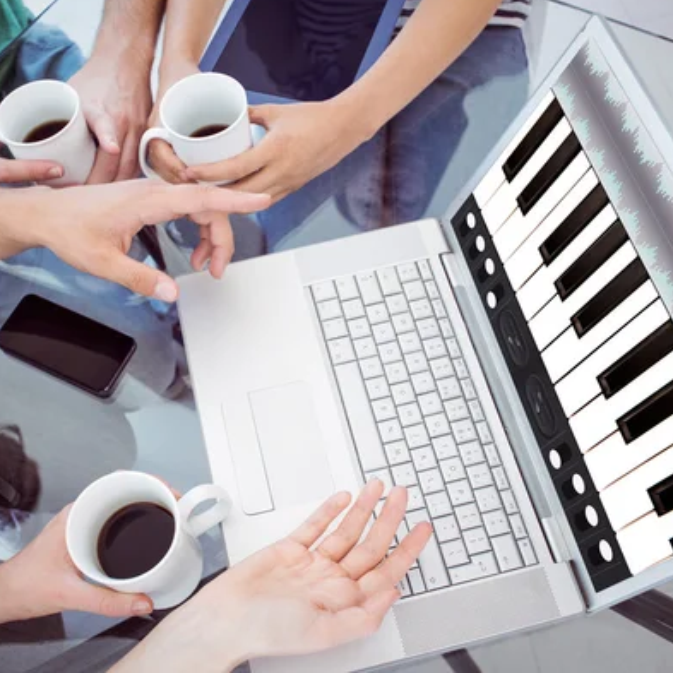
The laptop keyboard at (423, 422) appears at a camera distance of 25.2 inches.
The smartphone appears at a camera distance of 27.6 inches.
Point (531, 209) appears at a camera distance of 23.6 inches.
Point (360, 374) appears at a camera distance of 26.1 inches.
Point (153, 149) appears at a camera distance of 26.1 inches.
